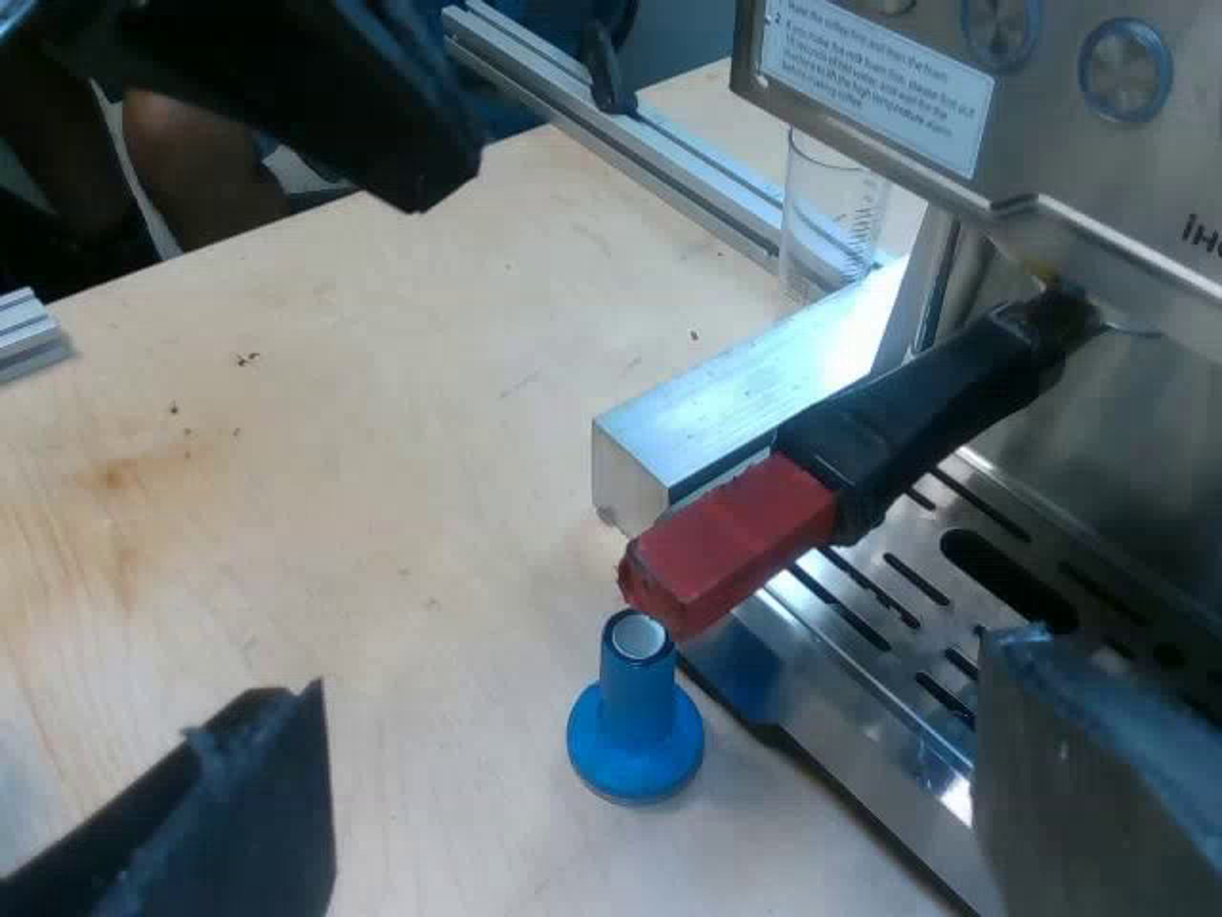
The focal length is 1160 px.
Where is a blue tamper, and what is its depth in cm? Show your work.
Location: (634, 725)
Edge pixels: (586, 690), (703, 736)
Apparent size = √((703 - 586)² + (736 - 690)²) = 126 px
True size ≈ 4.6 cm
Depth = focal length · true size / apparent size = 1160 · 4.6 / 126 = 42.3 cm
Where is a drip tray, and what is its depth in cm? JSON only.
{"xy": [850, 654], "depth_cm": 39.7}
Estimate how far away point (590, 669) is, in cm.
45.9
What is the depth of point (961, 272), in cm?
42.6
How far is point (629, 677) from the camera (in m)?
0.383
